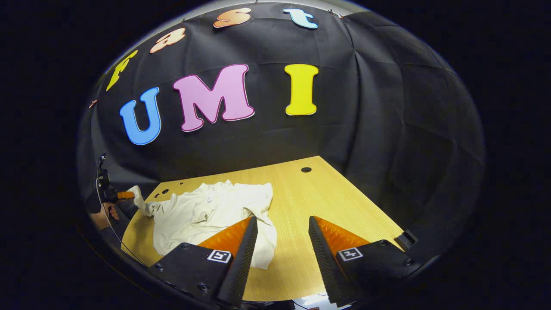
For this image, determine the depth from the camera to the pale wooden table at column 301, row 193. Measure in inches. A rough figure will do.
about 20 inches
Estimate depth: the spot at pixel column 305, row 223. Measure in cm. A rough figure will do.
about 37 centimeters
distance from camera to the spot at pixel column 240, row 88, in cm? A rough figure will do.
about 52 centimeters
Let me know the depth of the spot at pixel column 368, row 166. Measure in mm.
about 700 millimeters
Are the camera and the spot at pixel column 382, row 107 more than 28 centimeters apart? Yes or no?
yes
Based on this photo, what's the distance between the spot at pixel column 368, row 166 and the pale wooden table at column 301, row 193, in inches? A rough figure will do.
about 20 inches
